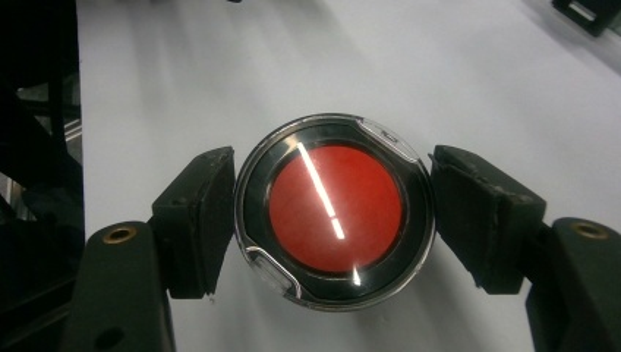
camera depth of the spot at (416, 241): 0.082 meters
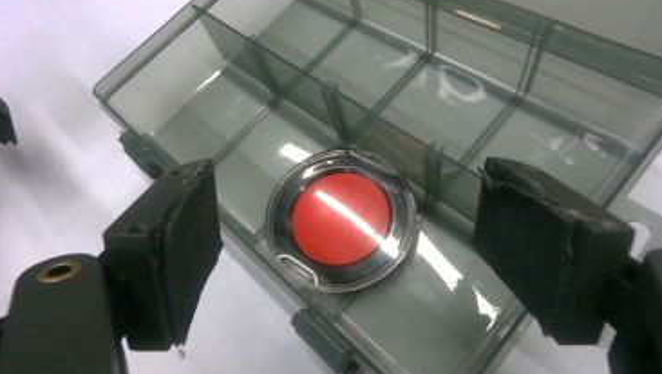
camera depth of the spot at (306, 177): 0.172 meters
